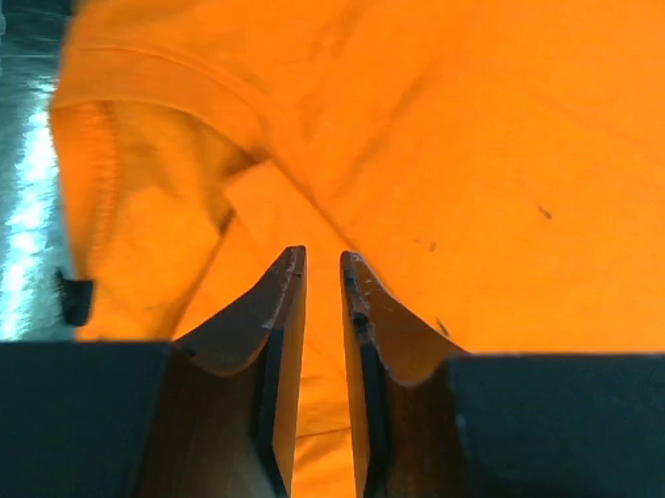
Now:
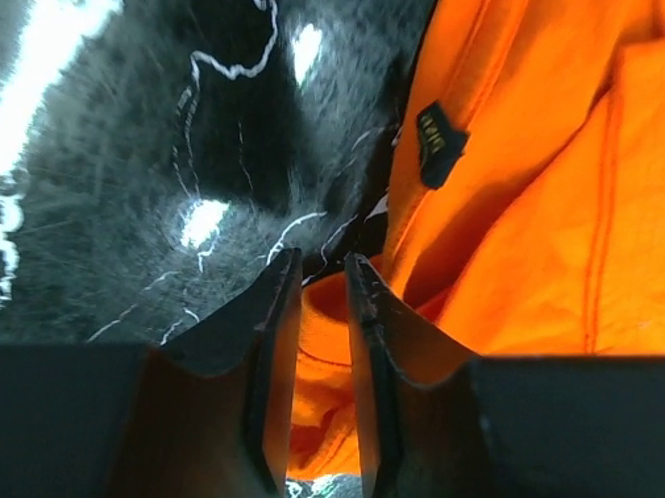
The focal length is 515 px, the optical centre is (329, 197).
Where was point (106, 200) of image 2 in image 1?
out of view
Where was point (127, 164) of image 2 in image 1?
out of view
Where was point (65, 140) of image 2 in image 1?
out of view
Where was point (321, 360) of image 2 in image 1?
hidden
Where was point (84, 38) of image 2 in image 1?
out of view
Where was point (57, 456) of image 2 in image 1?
on the gripper
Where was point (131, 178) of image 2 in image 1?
out of view
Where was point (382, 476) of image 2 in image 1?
on the gripper
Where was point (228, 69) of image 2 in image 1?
out of view
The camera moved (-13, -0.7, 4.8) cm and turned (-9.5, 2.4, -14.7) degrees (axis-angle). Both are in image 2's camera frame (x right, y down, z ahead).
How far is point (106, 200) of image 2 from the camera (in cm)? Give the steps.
In image 1: out of view, so can't triangulate
Depth ≈ 14.5 cm
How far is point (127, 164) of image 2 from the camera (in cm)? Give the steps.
In image 1: out of view, so can't triangulate
Depth ≈ 14.1 cm
